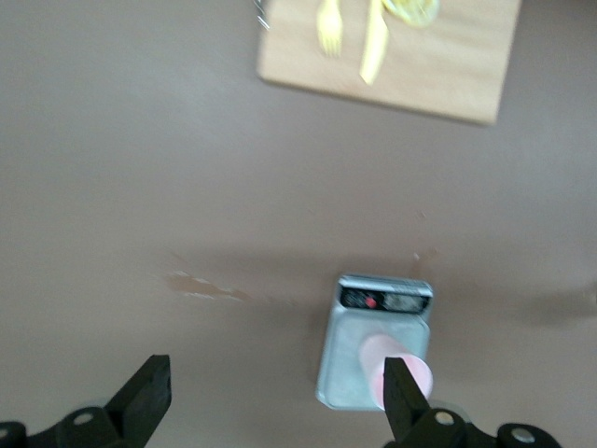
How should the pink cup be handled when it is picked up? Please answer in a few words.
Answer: Grip its sides gently.
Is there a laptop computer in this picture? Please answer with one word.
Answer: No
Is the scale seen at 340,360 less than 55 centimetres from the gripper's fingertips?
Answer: yes
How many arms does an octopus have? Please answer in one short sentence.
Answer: An octopus has eight arms.
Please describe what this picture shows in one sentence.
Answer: A pale pink cup rests on a small digital scale between two black gripper fingers, while a wooden board with a yellow fork and knife lies on the same worn surface.
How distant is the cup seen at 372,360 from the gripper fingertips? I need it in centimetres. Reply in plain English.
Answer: Measured at the fingertips, my distance to the cup seen at 372,360 is 33.7 centimetres.
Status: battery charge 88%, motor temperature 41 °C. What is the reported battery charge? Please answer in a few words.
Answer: It is 88%.
